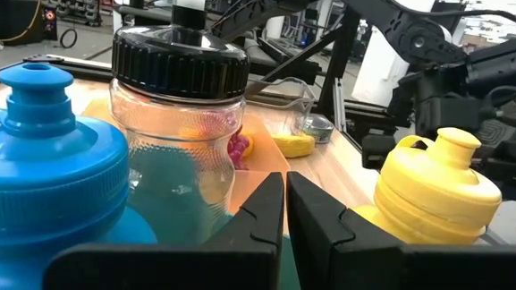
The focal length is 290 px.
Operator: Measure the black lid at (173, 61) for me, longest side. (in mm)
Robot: About 63 millimetres, I think.
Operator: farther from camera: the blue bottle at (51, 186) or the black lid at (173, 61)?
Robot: That would be the black lid.
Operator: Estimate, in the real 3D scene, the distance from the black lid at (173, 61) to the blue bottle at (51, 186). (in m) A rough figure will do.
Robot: 0.07 metres or so.
